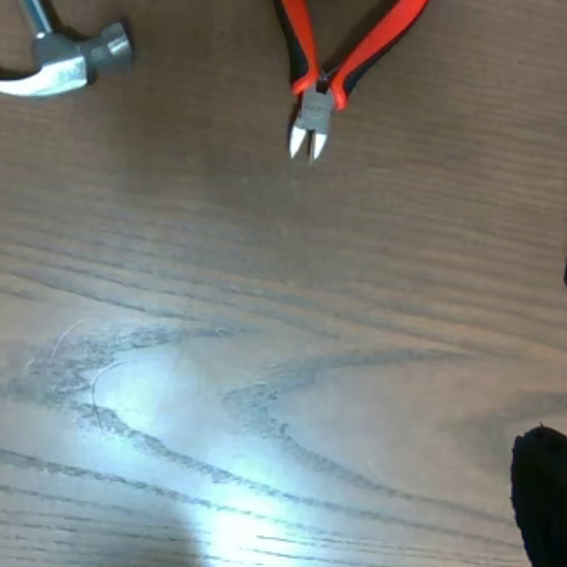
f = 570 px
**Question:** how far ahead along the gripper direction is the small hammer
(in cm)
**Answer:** About 16.4 cm along the axis.

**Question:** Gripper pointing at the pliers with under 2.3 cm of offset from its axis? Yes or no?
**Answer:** No

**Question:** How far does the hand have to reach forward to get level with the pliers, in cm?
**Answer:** About 17.4 cm.

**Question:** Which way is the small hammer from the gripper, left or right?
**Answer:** Left, as far as I can tell.

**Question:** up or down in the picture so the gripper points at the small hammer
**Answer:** Up in the wrist-cam view.

